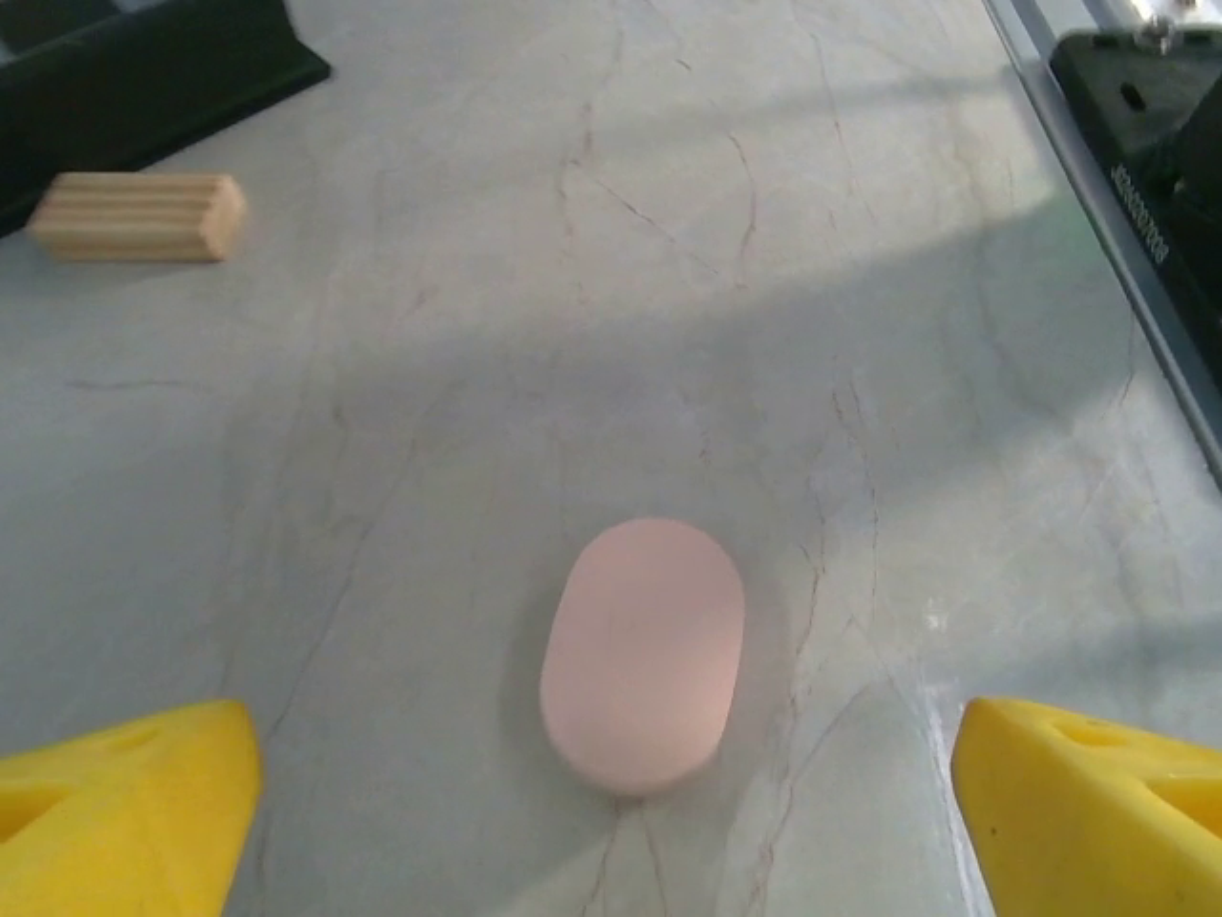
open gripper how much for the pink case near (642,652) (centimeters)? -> Probably around 4 cm.
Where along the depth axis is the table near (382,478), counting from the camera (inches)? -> Its depth is about 8 in.
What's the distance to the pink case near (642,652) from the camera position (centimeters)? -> Around 16 cm.
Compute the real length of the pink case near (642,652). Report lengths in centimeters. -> It measures roughly 6 cm.
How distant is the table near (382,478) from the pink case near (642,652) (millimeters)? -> I'd say 93 mm.
